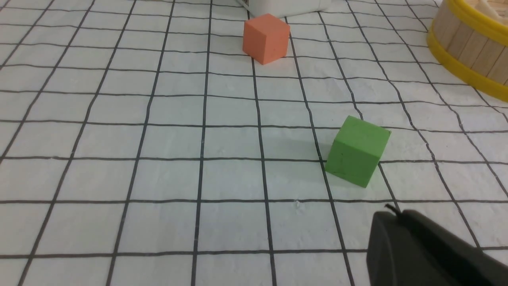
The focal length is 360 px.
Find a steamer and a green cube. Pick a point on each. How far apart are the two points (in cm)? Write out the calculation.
Steamer: at (468, 52), depth ≈ 39.4 cm
Green cube: at (356, 151), depth ≈ 26.2 cm
Difference across the image ≈ 19.1 cm
Depth difference = 39.4 − 26.2 = 13.2 cm
Total distance = √(difference across the image² + depth difference²) = √(19.1² + 13.2²) = 23.2 cm
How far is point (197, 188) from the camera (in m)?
0.26
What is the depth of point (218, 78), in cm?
36.7
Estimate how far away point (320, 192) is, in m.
0.28
